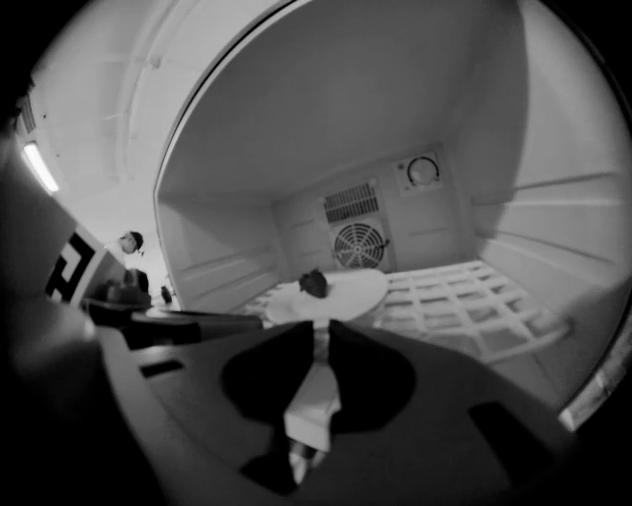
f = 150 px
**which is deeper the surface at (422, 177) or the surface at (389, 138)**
The surface at (422, 177).

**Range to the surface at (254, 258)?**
257 mm.

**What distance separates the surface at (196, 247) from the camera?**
171 mm.

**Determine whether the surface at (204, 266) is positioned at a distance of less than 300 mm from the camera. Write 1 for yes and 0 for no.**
1

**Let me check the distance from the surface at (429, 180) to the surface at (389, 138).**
81 mm.

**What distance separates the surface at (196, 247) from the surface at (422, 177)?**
330 mm.

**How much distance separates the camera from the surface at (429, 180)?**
169 mm.

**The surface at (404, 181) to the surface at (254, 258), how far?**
275 mm.

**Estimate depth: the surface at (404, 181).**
186 mm.

